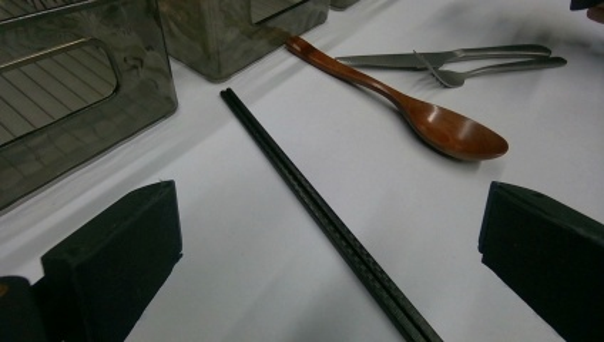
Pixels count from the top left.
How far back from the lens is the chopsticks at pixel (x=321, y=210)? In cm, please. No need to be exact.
17 centimetres
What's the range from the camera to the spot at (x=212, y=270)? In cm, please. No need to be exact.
14 centimetres
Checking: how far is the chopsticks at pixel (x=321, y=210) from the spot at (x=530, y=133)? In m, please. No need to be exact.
0.18 metres
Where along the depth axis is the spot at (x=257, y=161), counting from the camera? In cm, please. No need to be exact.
19 centimetres
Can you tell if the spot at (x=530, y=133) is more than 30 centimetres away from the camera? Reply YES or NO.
NO
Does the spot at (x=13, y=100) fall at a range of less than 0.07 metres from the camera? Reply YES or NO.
NO
